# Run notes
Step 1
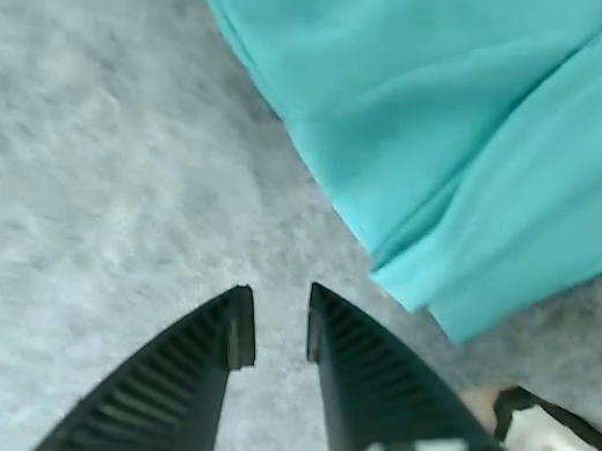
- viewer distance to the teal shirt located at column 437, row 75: 14 cm.
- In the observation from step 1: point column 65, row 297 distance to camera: 17 cm.
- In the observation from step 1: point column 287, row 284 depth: 18 cm.
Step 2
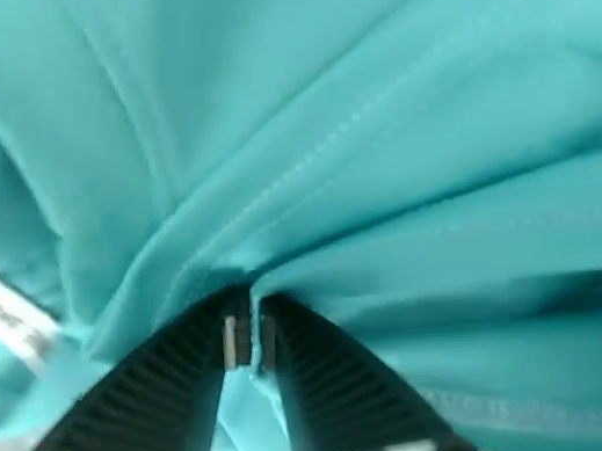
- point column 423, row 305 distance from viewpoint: 13 cm.
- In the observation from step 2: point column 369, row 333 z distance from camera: 13 cm.
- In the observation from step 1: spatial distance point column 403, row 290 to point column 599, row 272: 6 cm.
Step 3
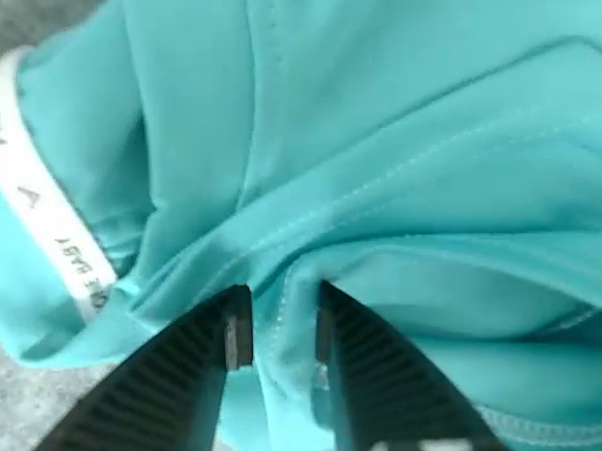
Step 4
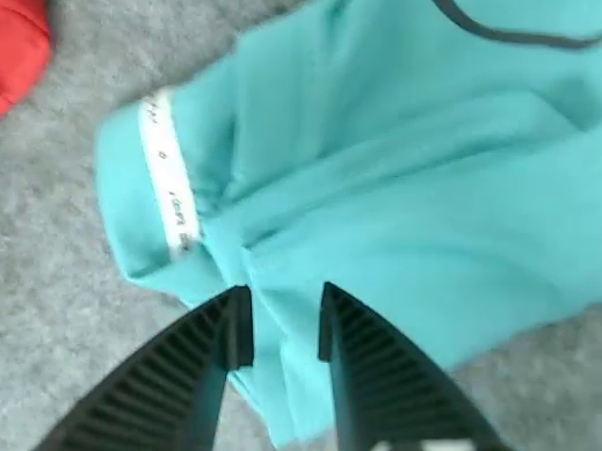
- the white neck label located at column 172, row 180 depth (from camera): 16 cm.
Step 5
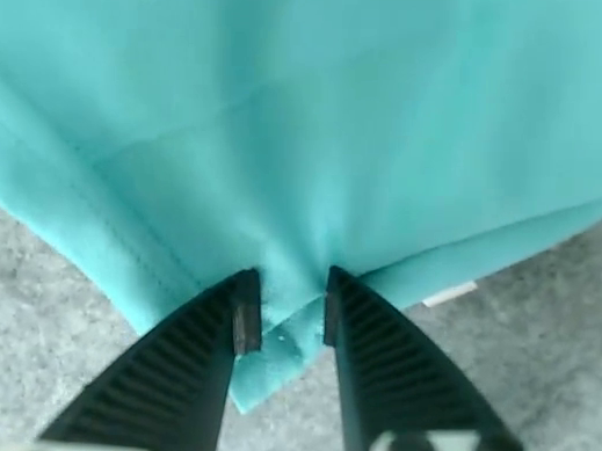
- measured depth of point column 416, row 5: 11 cm.
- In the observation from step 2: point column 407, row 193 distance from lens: 12 cm.
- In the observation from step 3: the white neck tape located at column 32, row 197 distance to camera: 12 cm.
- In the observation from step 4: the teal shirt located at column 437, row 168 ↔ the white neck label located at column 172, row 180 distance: 8 cm.
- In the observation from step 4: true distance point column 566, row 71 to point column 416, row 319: 9 cm.
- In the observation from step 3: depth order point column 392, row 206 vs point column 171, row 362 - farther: Point column 392, row 206.
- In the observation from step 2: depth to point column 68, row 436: 8 cm.
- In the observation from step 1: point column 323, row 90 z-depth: 14 cm.
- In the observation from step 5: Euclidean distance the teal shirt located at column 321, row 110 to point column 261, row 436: 11 cm.
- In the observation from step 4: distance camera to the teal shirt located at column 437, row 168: 16 cm.
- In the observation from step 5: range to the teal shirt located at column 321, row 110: 12 cm.
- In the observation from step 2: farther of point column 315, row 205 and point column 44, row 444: Point column 315, row 205.
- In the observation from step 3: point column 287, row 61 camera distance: 11 cm.
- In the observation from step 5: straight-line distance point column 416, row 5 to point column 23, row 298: 12 cm.
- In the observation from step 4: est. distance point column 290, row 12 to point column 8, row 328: 15 cm.
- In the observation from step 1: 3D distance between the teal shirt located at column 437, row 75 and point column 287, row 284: 8 cm.
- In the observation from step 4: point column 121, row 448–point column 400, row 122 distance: 12 cm.
